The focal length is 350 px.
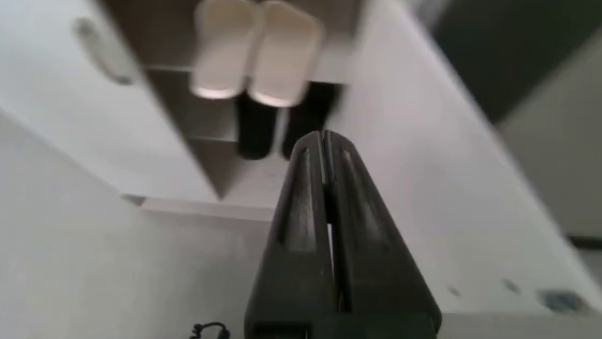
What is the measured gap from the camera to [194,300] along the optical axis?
3.327ft

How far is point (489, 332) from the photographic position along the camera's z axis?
0.98m

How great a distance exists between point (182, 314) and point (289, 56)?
0.83 m

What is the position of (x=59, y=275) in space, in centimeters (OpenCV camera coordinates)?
(-71.0, 31.0, 102.1)

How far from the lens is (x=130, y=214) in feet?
3.51

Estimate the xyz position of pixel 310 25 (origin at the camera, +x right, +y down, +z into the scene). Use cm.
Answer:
(1.3, -21.1, 50.4)

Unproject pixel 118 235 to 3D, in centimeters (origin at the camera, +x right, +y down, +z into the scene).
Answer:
(-54.8, 19.7, 104.6)

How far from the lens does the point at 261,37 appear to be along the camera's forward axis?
19.99 inches

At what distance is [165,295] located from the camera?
101.9 centimetres

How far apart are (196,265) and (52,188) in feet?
1.71

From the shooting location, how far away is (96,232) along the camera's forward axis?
3.418ft

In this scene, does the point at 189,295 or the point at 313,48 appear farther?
the point at 189,295

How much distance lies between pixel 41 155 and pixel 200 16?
3.088 ft

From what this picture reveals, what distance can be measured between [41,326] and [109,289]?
0.20m

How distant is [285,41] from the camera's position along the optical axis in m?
0.50

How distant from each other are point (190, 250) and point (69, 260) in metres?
0.35

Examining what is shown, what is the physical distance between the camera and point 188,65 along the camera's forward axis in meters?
0.52

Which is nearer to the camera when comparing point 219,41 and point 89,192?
point 219,41

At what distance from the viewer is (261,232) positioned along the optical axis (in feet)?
3.44

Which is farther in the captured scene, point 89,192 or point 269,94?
point 89,192

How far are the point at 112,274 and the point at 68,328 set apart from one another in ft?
0.59
